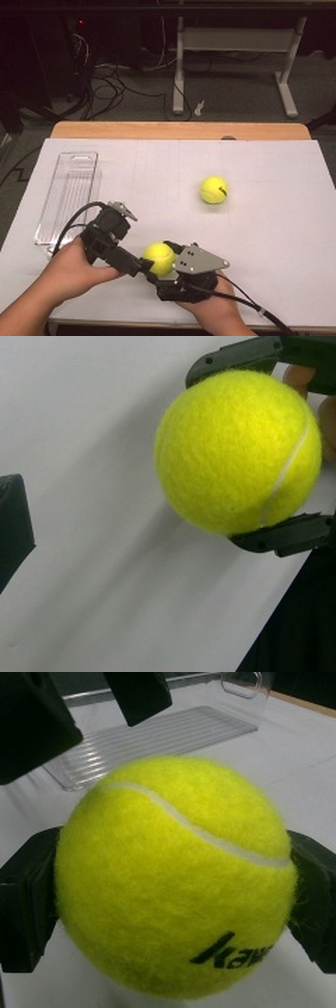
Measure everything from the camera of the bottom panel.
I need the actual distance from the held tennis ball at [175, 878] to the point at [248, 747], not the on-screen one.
30.9cm
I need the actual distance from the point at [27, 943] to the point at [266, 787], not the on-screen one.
24.4cm
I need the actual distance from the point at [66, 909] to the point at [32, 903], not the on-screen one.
1.0cm
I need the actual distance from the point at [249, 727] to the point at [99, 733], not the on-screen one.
17.4cm
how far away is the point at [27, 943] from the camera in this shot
6.5cm
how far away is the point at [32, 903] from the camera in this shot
6.7cm
